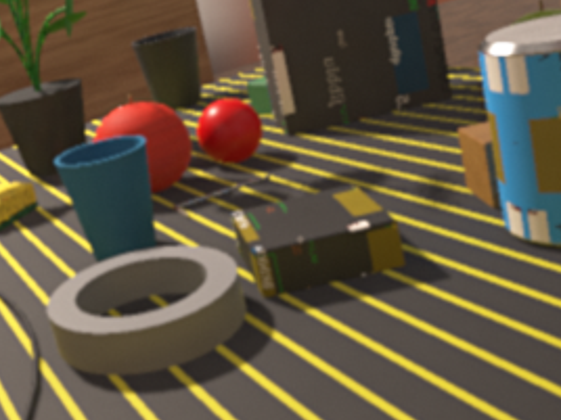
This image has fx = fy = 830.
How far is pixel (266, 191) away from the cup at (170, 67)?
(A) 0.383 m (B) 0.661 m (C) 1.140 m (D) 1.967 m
A

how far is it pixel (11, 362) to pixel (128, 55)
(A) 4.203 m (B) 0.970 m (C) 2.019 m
B

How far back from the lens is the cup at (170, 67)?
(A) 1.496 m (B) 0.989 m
B

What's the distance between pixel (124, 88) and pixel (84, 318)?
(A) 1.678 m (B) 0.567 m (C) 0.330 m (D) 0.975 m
D

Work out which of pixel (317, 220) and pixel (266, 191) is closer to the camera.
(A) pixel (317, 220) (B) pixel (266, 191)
A

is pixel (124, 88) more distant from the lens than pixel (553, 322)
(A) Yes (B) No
A

